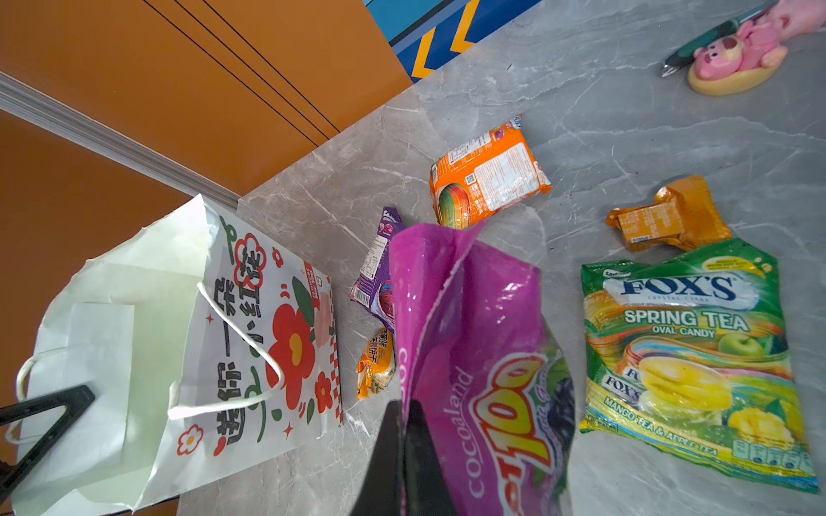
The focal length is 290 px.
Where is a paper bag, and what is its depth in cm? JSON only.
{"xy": [208, 407], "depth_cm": 19.1}
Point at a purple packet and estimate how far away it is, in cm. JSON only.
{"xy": [371, 293], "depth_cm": 41.2}
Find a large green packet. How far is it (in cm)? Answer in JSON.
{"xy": [692, 384], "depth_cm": 21.8}
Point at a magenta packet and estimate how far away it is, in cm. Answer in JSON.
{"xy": [483, 370], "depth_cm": 11.4}
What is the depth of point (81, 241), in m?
0.575
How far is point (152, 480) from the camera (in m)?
0.163
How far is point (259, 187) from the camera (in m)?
0.793
